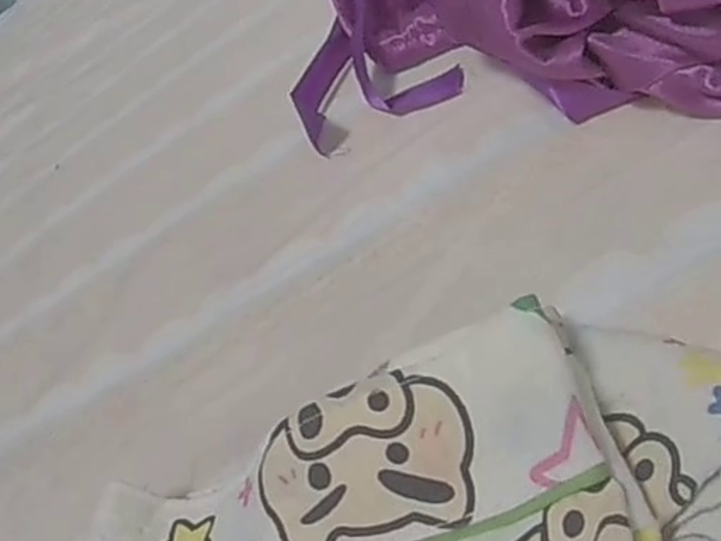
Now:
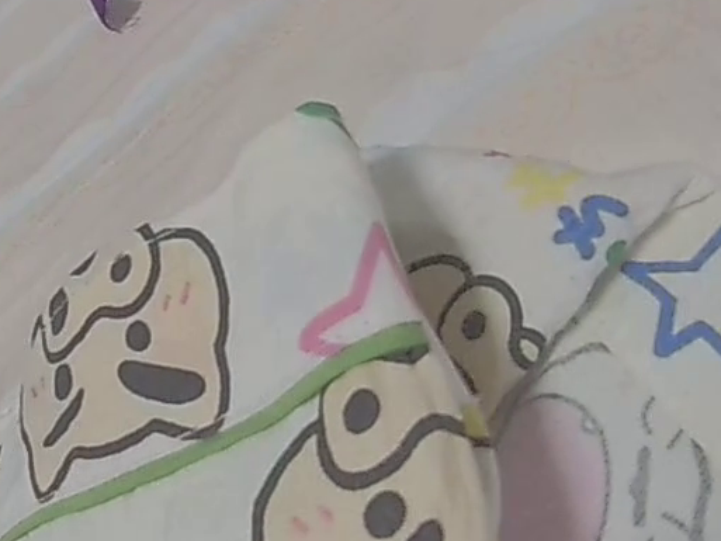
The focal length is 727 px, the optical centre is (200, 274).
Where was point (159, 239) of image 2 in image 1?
[410, 383]
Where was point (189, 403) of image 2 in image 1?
[441, 504]
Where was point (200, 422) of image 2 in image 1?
[451, 517]
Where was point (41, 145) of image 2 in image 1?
[254, 250]
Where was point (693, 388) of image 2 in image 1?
out of view
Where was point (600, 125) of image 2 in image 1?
out of view
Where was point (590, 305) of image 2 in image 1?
out of view
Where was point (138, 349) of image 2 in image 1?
[397, 462]
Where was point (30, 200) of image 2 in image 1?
[244, 299]
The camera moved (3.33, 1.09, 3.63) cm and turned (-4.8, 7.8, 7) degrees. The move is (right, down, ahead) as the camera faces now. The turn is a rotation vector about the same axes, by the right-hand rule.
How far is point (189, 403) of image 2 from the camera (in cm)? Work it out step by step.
Match in image 1: (441, 504)
Lens distortion: too large to triangulate
Estimated depth ≈ 10.2 cm
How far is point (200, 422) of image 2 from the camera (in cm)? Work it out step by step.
Match in image 1: (451, 517)
Lens distortion: too large to triangulate
Estimated depth ≈ 10.0 cm
